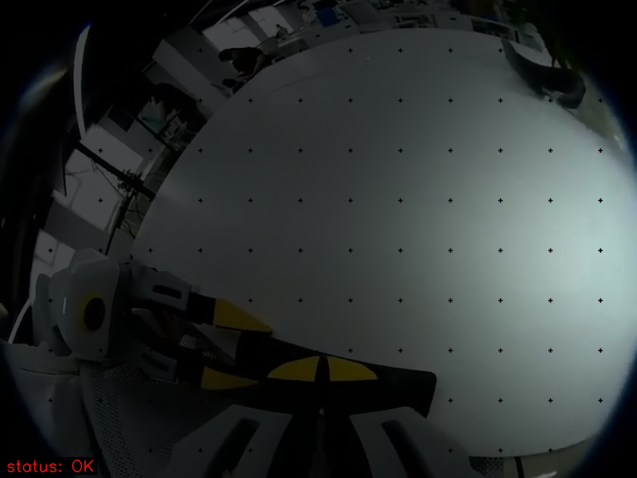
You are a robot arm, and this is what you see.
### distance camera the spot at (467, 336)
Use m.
In camera coordinates, the spot at (467, 336) has a depth of 0.101 metres.

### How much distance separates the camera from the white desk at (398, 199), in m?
Measured from the camera, the white desk at (398, 199) is 0.159 metres away.

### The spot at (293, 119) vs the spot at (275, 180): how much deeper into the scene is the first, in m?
The camera's distance to the spot at (293, 119) is greater than its distance to the spot at (275, 180) by 0.055 metres.

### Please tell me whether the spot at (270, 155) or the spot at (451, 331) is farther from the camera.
Given the spot at (270, 155) and the spot at (451, 331), the farther one from the lens is the spot at (270, 155).

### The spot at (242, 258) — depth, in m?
The image puts the spot at (242, 258) at a depth of 0.216 metres.

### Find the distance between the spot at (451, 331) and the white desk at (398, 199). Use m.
distance from the spot at (451, 331) to the white desk at (398, 199) is roughly 0.108 metres

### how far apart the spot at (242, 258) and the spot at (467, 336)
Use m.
In the real scene, the spot at (242, 258) and the spot at (467, 336) are separated by 0.216 metres, point to point.

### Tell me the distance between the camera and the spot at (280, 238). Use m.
The distance between the lens and the spot at (280, 238) is 0.201 metres.

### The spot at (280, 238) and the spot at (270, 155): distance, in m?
The estimated distance from the spot at (270, 155) to the spot at (280, 238) is 0.154 metres.

